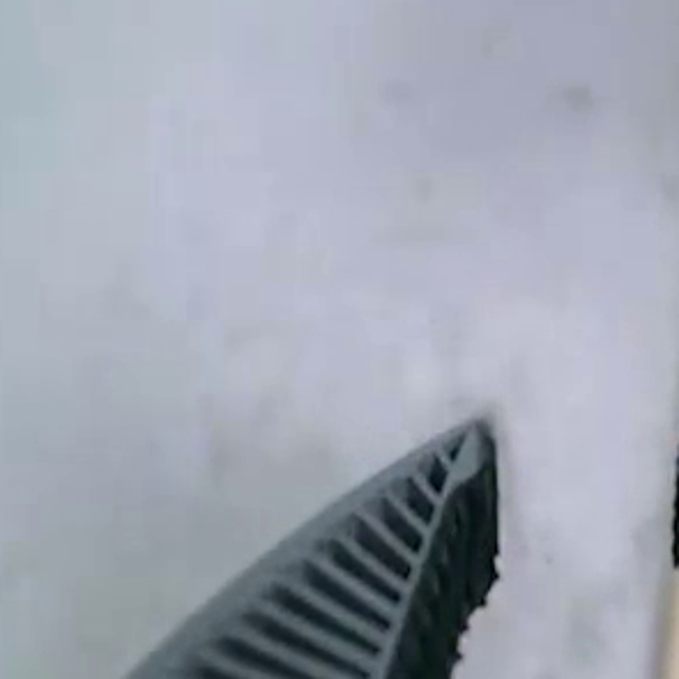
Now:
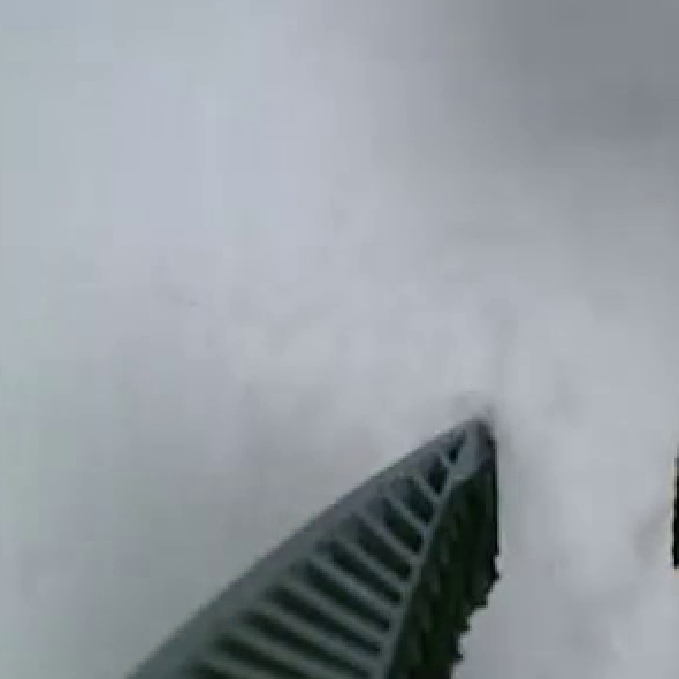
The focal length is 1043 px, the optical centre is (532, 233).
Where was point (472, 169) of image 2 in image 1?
[423, 172]
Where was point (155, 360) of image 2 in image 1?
[118, 371]
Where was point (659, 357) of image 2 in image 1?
[608, 349]
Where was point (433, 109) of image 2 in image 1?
[383, 115]
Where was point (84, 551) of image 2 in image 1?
[55, 560]
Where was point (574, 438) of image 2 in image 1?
[528, 430]
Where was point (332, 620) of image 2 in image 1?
on the gripper
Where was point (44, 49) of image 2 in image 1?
out of view
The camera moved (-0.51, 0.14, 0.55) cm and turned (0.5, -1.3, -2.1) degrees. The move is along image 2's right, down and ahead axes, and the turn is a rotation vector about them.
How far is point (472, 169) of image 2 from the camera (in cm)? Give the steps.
Same point in image 1: (423, 172)
Lens distortion: small
Without the rotation = (423, 172) rotated by (-0.5, 1.3, 2.1) degrees = (449, 178)
Shift in x = 449 - 472 = -23 px
Pixels from centre = 449 - 532 = -83 px
Depth = (focal length × move right - pixels from centre × move ahead) / shift = (1043 × (-0.51) - (-83) × 0.55) / (-23) = (-531.93 - (-45.65)) / (-23) = -486.28 / (-23) = 21.1 cm
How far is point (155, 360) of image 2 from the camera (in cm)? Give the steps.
Same point in image 1: (118, 371)
Lens distortion: small
Without the rotation = (118, 371) rotated by (-0.5, 1.3, 2.1) degrees = (140, 364)
Shift in x = 140 - 155 = -15 px
Pixels from centre = 140 - 532 = -392 px
Depth = (focal length × move right - pixels from centre × move ahead) / shift = (1043 × (-0.51) - (-392) × 0.55) / (-15) = (-531.93 - (-215.6)) / (-15) = -316.33 / (-15) = 21.1 cm
